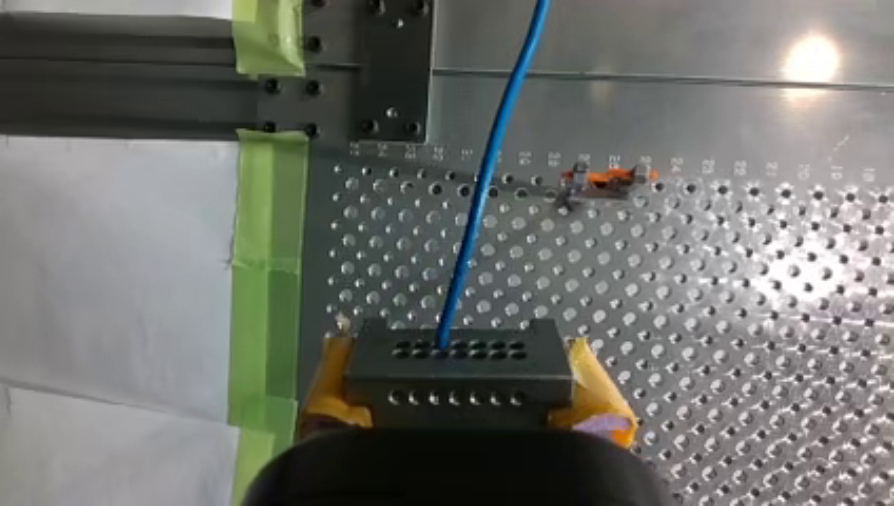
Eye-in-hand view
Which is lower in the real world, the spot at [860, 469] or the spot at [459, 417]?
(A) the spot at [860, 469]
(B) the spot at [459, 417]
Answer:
A
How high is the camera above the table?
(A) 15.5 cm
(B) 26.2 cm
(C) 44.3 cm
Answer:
C
